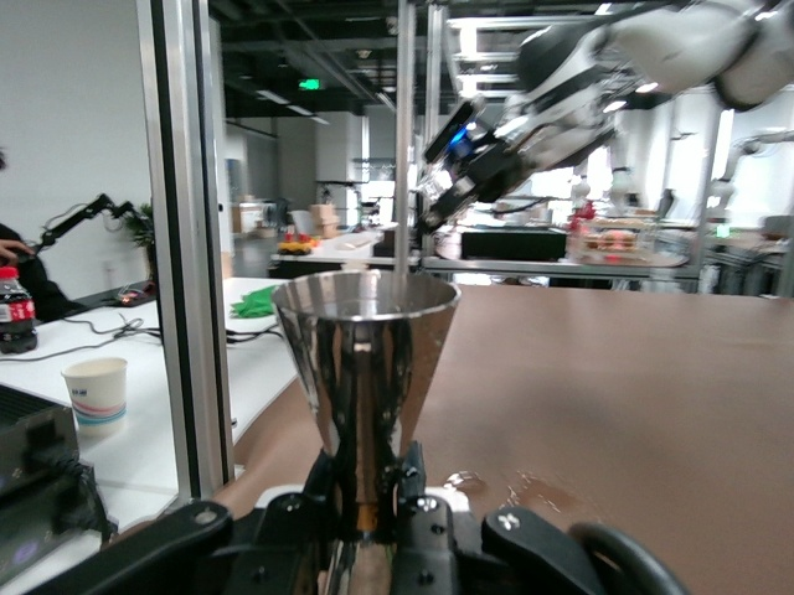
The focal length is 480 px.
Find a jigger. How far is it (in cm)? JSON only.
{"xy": [365, 331], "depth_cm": 10.0}
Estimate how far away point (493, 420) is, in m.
0.63
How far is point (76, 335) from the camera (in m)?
1.00
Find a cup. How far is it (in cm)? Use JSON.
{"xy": [94, 381], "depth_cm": 56.6}
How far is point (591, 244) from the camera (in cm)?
229.8
